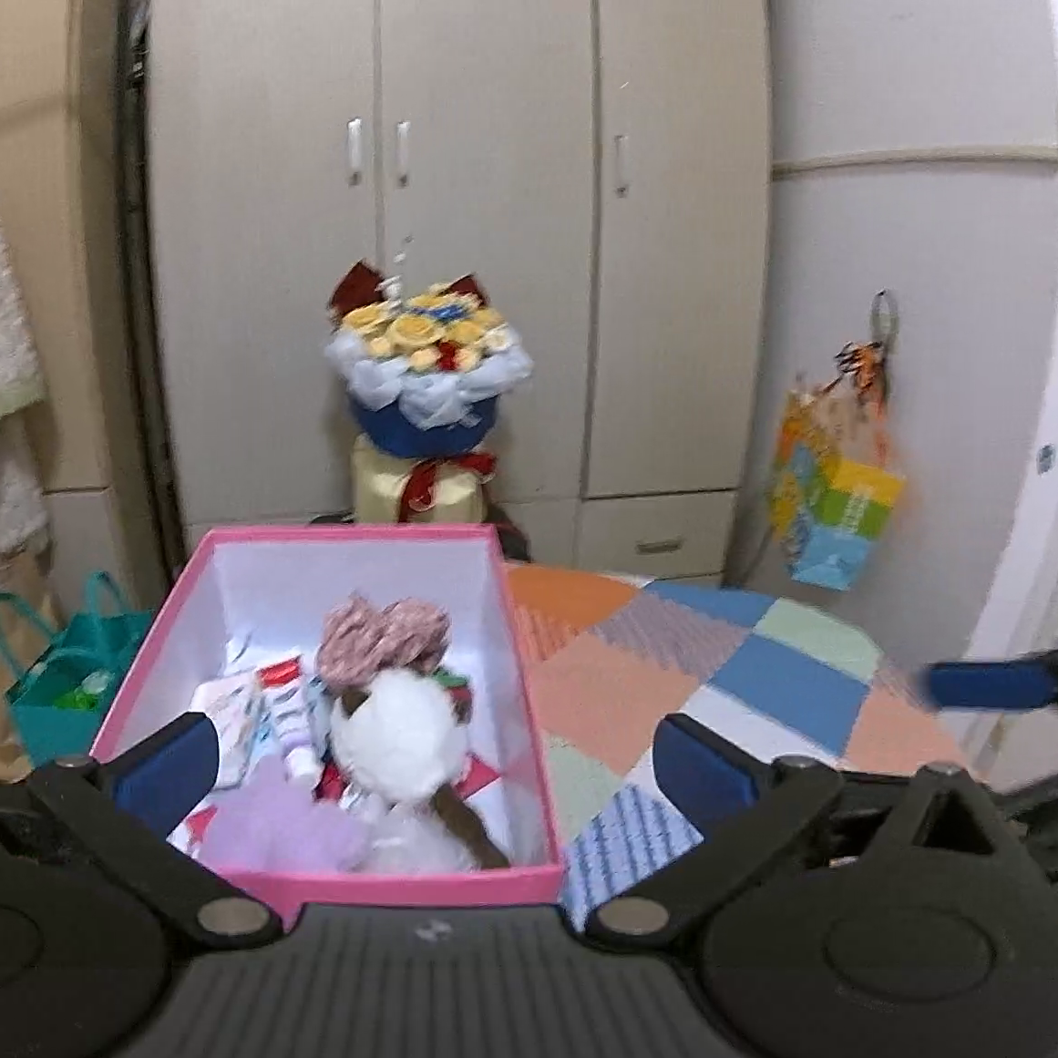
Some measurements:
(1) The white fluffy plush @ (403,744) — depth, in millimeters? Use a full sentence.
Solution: The camera sees the white fluffy plush @ (403,744) at a depth of 354 millimeters.
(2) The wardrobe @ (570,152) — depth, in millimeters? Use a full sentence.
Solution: The camera sees the wardrobe @ (570,152) at a depth of 930 millimeters.
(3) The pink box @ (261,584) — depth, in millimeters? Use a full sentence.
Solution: The camera sees the pink box @ (261,584) at a depth of 494 millimeters.
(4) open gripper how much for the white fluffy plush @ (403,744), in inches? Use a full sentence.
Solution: The white fluffy plush @ (403,744) is approximately 2.8 inches in width.
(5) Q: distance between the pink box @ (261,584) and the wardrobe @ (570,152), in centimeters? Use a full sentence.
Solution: The vector from the pink box @ (261,584) to the wardrobe @ (570,152) has a length of 87.0 centimeters.
